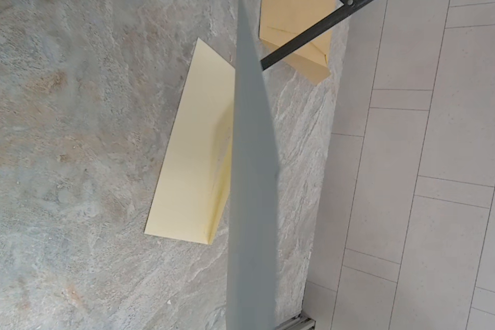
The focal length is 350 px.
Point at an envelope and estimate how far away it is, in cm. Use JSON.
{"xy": [192, 186], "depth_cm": 43.2}
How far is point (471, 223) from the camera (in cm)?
64.3
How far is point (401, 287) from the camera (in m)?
0.71
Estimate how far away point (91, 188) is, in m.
0.33
